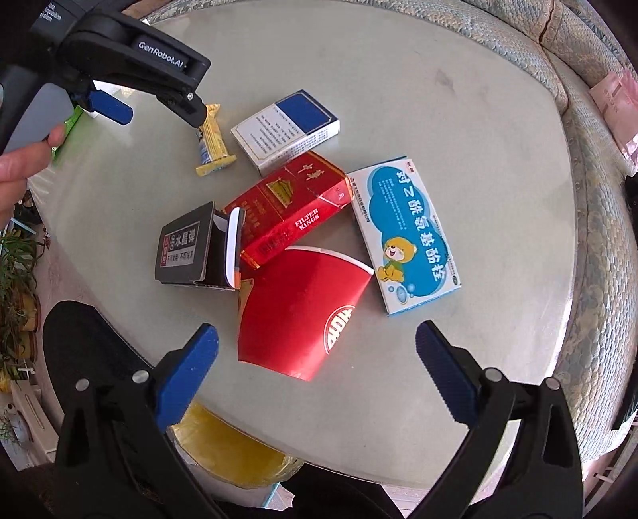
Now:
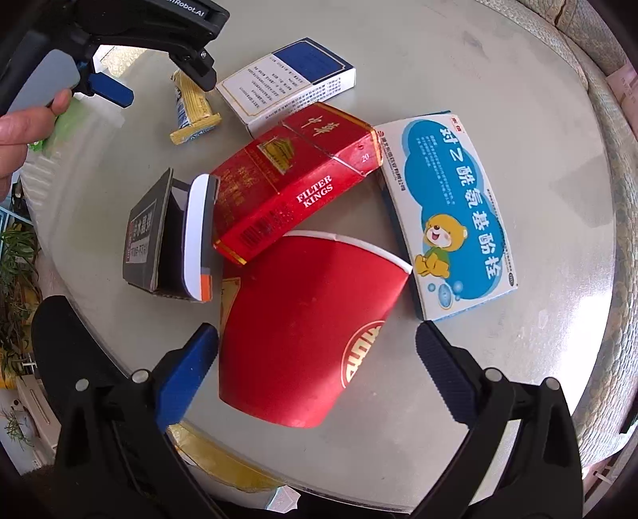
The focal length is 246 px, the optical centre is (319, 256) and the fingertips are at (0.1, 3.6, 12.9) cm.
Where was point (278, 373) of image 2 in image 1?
[282, 337]
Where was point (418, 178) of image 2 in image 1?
[379, 211]
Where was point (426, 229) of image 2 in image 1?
[385, 248]
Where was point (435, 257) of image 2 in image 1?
[392, 267]
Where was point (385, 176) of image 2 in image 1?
[355, 211]
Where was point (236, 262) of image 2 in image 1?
[253, 266]
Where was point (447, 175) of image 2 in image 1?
[401, 208]
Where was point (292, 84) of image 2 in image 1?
[291, 133]
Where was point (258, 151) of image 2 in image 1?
[267, 188]
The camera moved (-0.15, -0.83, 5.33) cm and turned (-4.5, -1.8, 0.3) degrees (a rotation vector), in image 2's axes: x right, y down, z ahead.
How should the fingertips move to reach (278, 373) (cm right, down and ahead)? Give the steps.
In image 1: (282, 337)
Lens distortion: too large to triangulate
Estimated depth ≈ 8.6 cm
Right of the camera ≈ -1.6 cm
Down from the camera ≈ 4.5 cm
Offset = (right, down, depth) − fingertips = (-1.6, 4.5, 8.6) − (0.1, 3.6, 12.9) = (-1.7, 0.9, -4.3) cm
Would closing now pinch that exact spot? maybe
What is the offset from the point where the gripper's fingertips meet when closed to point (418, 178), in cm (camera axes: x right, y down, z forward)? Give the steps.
In image 1: (379, 211)
Lens distortion: too large to triangulate
Estimated depth ≈ 11.3 cm
Right of the camera ≈ 5.0 cm
Down from the camera ≈ -4.0 cm
Offset = (right, down, depth) − fingertips = (5.0, -4.0, 11.3) − (0.1, 3.6, 12.9) = (4.9, -7.6, -1.6) cm
Would closing now pinch that exact spot? no
